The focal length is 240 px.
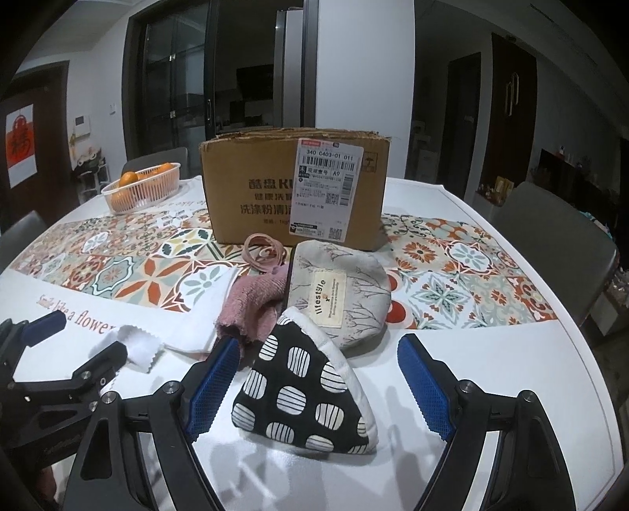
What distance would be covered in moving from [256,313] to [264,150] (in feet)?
0.610

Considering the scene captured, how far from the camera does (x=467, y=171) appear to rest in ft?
7.534

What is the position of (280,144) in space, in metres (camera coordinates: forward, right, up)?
(0.246, -0.042, 0.142)

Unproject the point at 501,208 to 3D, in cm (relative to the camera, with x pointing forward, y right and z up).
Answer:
(47.9, 47.5, 16.2)

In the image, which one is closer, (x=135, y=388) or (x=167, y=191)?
(x=135, y=388)

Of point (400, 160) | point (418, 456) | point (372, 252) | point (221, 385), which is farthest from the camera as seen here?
point (400, 160)

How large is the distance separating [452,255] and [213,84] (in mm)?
1797

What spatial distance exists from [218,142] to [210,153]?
1.8 cm

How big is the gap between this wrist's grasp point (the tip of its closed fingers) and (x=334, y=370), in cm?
2.0

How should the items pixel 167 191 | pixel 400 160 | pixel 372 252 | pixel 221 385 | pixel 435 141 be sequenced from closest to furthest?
pixel 221 385 → pixel 372 252 → pixel 167 191 → pixel 400 160 → pixel 435 141

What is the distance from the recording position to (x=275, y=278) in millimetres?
202

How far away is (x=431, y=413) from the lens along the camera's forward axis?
72 millimetres

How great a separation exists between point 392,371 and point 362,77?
5.021 ft

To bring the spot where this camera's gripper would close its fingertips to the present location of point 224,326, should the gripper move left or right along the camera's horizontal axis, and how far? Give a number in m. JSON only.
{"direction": "left", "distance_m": 0.065}

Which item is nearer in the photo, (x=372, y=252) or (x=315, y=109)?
(x=372, y=252)

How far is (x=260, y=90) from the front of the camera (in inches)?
109.80

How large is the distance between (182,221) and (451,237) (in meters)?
0.504

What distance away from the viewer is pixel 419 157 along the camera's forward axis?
298.9 cm

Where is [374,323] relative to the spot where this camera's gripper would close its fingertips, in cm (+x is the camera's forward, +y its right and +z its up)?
(5.2, 4.2, -0.4)

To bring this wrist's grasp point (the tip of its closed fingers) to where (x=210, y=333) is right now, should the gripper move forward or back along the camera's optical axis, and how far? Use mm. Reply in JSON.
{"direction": "forward", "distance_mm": 32}

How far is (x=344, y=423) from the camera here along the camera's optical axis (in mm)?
110

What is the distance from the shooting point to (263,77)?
265.3cm

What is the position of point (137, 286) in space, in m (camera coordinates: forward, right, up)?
(0.253, -0.235, -0.021)

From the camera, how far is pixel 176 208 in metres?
0.476

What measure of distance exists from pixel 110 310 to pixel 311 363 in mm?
267

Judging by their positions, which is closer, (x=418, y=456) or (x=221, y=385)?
(x=221, y=385)

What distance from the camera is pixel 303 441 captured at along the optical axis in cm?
11.7
